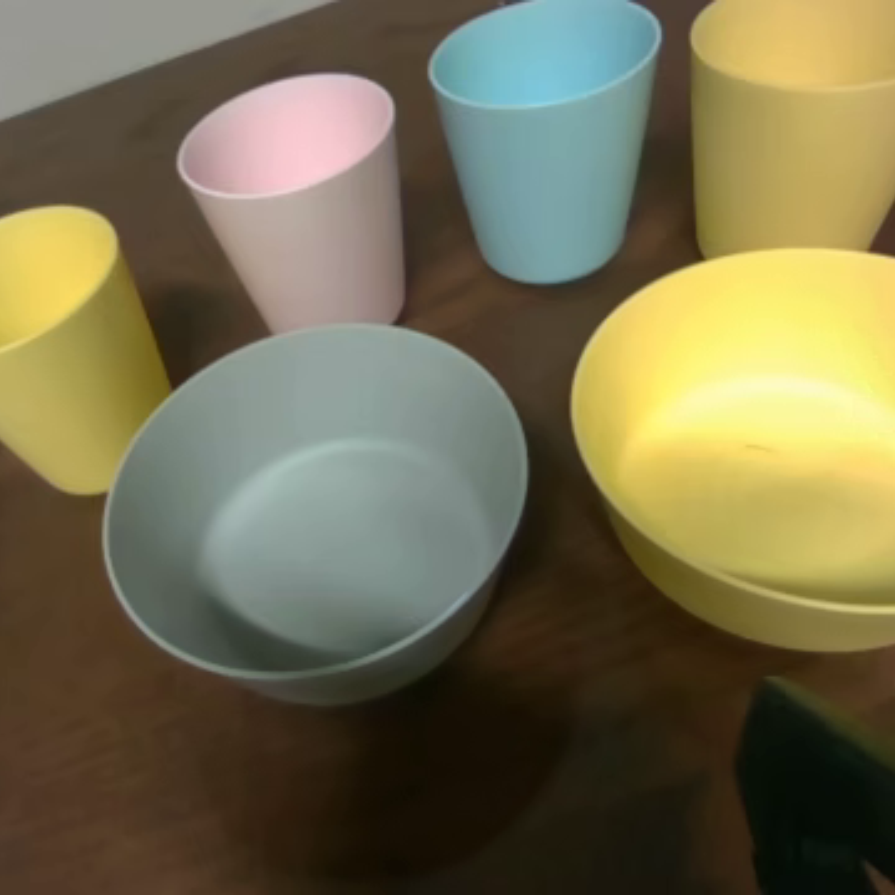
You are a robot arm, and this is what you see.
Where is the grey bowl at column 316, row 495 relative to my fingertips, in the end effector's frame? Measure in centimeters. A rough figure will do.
You'd move 1 centimetre left, 6 centimetres down and 17 centimetres forward.
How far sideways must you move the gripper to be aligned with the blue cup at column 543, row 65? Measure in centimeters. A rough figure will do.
Right by 7 centimetres.
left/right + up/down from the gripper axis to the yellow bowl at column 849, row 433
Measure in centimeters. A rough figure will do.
You'd move 15 centimetres right and 3 centimetres down.
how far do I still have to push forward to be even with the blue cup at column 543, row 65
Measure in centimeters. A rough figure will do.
~26 centimetres.
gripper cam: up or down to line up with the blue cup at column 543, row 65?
Up.
